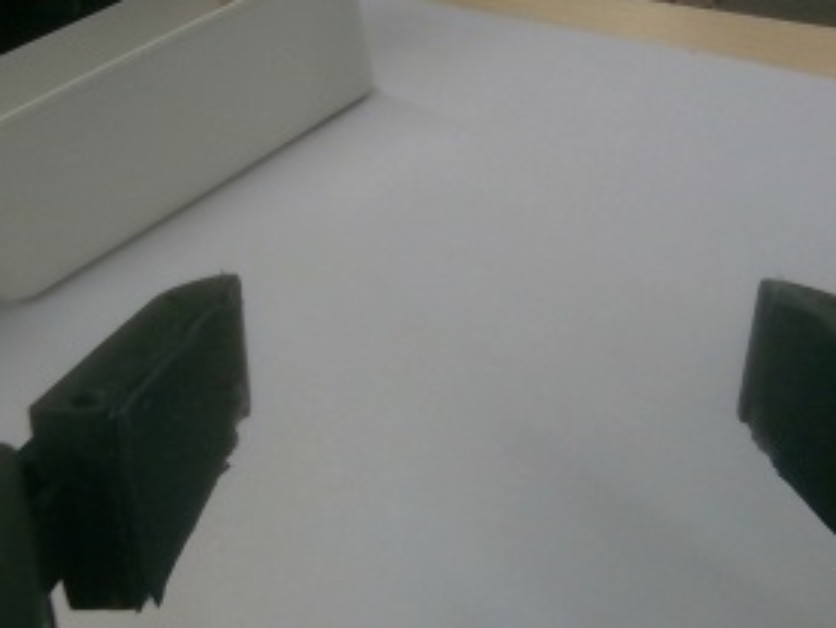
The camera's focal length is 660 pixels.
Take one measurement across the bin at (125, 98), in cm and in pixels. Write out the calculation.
Actual size ≈ 13.6 cm
Opposite edges: (86, 15), (195, 200)
Size in pixels = √((195 − 86)² + (200 − 15)²) = 215 px
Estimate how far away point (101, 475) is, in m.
0.063
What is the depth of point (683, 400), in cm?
23.4
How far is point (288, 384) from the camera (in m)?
0.278
